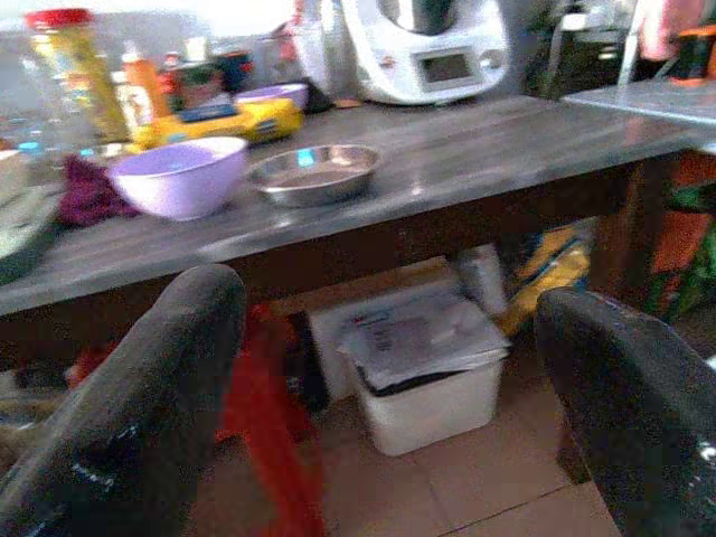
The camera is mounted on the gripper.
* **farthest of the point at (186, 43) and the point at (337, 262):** the point at (186, 43)
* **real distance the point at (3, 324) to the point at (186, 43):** 732mm
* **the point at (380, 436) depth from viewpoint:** 974mm
